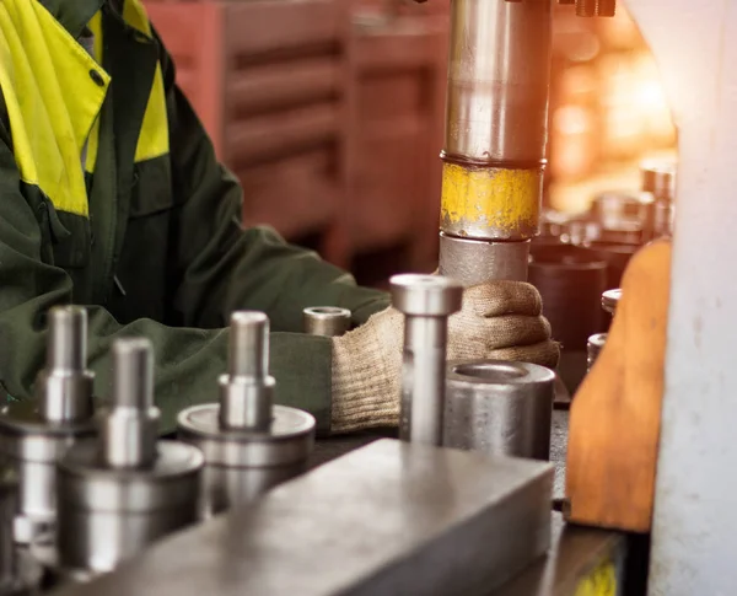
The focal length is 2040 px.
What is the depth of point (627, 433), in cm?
149.1
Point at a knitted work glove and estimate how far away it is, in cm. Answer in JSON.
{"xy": [467, 338], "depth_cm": 179.2}
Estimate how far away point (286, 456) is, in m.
1.357
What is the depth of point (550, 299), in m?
2.160
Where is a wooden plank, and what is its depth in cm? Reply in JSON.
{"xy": [623, 406], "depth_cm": 149.1}
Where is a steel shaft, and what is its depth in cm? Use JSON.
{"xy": [424, 352], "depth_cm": 143.0}
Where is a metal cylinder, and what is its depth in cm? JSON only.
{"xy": [247, 425], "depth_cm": 135.7}
